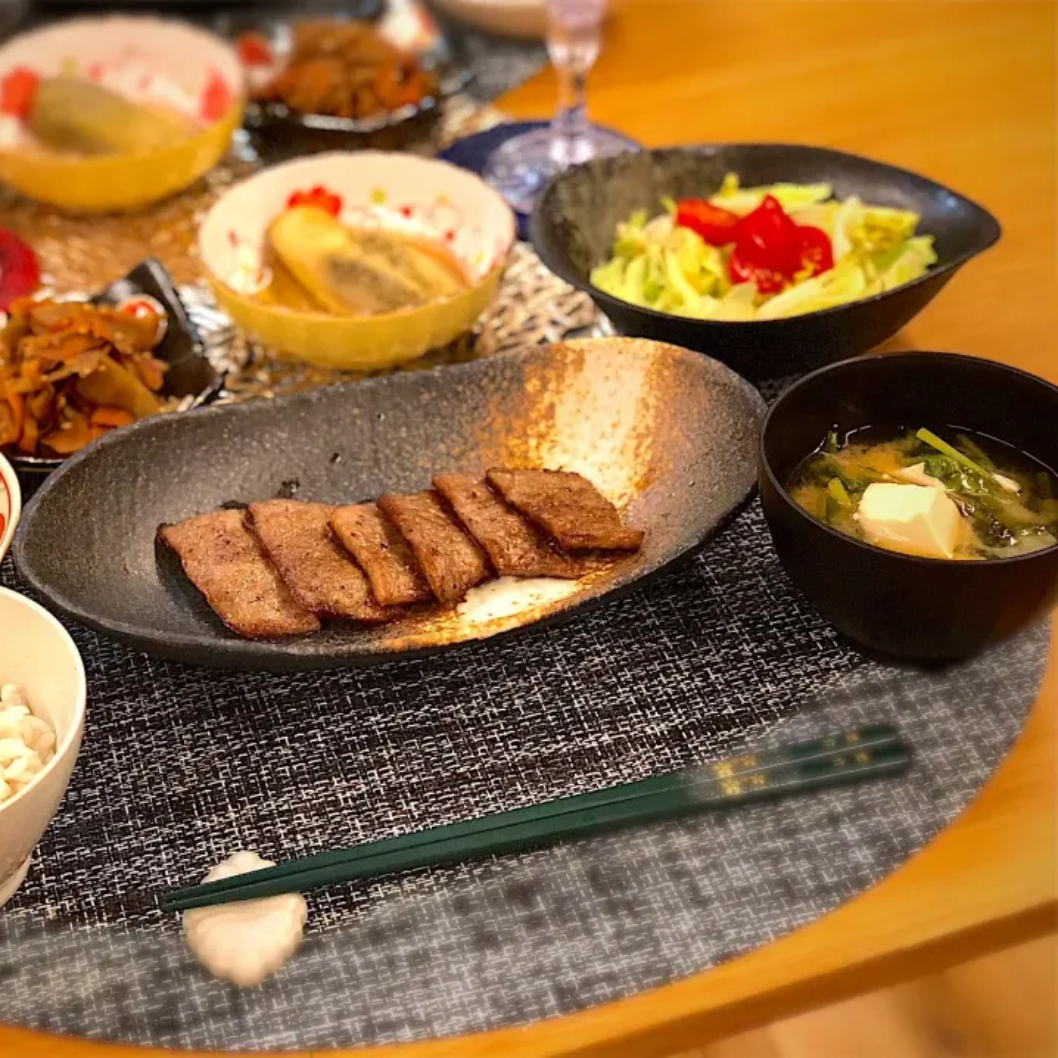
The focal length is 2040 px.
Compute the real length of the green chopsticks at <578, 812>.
229 mm

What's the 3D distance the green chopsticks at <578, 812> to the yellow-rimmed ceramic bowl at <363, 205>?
330 mm

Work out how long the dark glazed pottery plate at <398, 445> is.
264 mm

